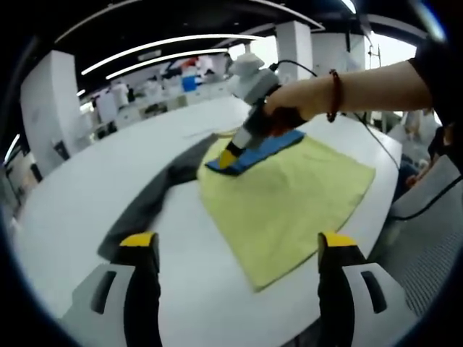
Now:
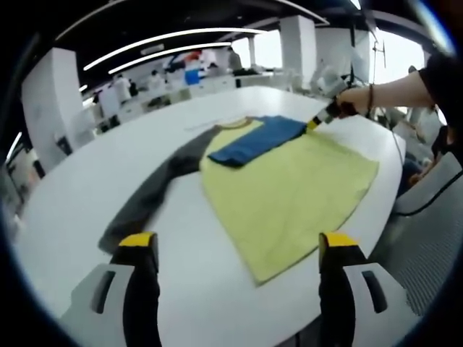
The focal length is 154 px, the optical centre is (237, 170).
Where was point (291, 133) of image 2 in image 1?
[287, 141]
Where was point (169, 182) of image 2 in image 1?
[167, 190]
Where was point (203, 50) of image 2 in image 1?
[200, 57]
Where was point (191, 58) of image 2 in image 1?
[188, 64]
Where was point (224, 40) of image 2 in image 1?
[221, 46]
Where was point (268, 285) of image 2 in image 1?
[267, 290]
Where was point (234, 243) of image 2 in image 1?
[233, 250]
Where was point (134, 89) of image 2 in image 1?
[131, 94]
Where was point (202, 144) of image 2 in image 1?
[200, 153]
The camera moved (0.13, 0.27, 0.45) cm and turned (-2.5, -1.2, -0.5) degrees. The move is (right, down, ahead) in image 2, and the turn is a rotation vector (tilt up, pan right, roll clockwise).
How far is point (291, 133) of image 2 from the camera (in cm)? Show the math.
Match in image 1: (287, 141)
Lens distortion: small
With the camera's turn undone = (287, 141) rotated by (2.5, 1.2, 0.5) degrees = (291, 134)
Parallax in y = 134 - 133 = 1 px, too small to triangulate
Estimated depth ≈ 39.6 cm
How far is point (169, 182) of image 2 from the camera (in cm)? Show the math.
Match in image 1: (167, 190)
Lens distortion: too large to triangulate
Estimated depth ≈ 29.3 cm
